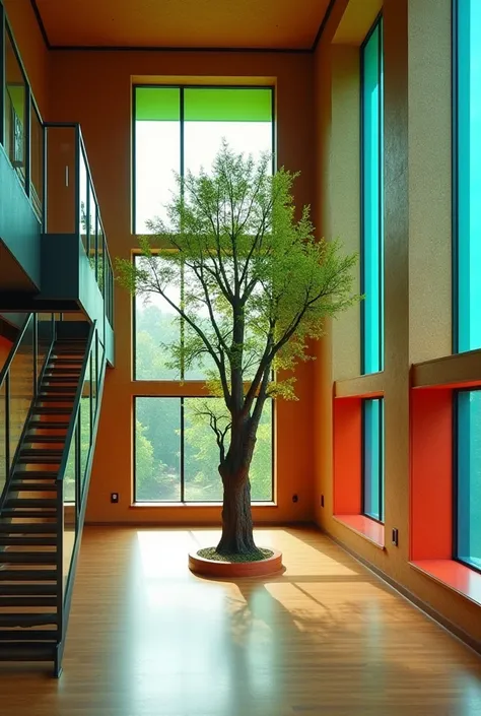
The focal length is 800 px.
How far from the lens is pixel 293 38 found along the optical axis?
1330 cm

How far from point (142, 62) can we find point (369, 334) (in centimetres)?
623

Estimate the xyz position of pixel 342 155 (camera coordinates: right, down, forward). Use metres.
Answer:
(1.52, -3.00, 11.97)

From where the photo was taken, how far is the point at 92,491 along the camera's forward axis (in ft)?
43.2

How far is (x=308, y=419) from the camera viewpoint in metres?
13.5

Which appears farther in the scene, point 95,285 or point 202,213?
point 202,213

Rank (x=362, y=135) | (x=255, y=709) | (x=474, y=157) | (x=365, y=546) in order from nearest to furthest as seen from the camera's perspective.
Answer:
1. (x=255, y=709)
2. (x=474, y=157)
3. (x=365, y=546)
4. (x=362, y=135)

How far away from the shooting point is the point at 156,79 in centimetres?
1377

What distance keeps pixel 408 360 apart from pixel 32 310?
12.0 ft

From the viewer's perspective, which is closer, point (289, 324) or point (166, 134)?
point (289, 324)

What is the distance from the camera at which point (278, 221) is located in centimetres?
1002

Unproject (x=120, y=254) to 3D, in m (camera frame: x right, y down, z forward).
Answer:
(-2.00, -1.72, 13.41)

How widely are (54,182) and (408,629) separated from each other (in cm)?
492

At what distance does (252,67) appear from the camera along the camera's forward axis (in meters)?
13.7

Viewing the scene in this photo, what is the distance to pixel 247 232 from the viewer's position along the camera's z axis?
10141mm

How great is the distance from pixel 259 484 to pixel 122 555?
11.7 ft

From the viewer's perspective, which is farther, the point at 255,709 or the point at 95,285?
the point at 95,285

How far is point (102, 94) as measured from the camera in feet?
44.6

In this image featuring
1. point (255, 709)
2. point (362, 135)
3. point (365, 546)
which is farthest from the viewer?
point (362, 135)

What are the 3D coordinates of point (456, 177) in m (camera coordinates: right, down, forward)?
(2.15, -1.80, 8.04)

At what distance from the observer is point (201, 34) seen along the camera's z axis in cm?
1315

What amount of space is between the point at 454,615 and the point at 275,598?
2026mm

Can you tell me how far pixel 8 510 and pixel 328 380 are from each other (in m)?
5.80
